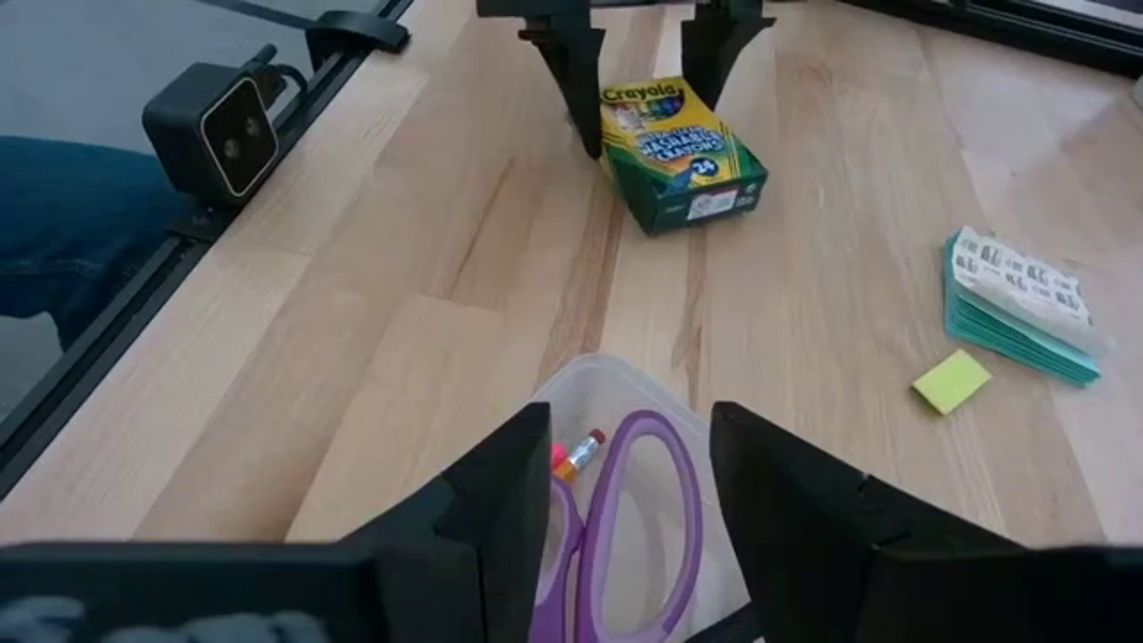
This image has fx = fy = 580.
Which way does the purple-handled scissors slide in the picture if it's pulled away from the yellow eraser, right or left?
Left
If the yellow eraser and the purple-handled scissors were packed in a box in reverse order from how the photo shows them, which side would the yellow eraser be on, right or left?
Left
